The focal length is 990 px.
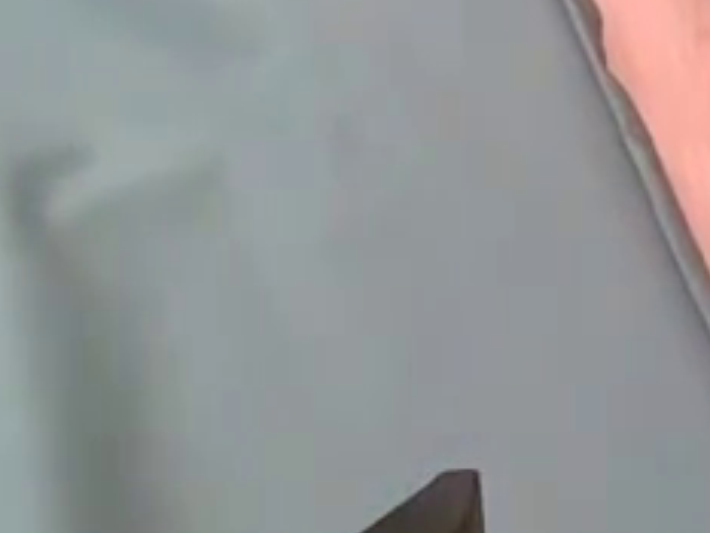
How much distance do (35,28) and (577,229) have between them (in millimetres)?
155

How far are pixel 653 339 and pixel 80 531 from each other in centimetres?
15.3

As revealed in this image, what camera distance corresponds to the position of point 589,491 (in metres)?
0.245

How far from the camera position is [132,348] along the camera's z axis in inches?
9.95

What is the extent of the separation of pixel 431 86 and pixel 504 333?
8.0 centimetres

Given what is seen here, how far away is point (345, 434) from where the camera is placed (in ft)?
0.808

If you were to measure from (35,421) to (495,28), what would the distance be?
0.172 m

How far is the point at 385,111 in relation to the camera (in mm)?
290

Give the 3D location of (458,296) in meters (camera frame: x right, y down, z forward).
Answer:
(0.029, 0.008, 0.266)

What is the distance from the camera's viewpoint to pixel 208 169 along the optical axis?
27.7cm

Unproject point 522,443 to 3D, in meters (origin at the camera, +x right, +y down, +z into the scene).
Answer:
(0.044, 0.046, 0.249)

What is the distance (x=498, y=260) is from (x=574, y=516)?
74 millimetres

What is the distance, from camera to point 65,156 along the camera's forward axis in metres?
0.274

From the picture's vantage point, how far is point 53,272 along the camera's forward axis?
10.22 inches

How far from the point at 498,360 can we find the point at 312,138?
82mm

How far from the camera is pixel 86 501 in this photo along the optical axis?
0.235m

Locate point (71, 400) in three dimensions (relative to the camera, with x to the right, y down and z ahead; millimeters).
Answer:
(-64, 32, 245)

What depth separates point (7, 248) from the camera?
0.857 ft
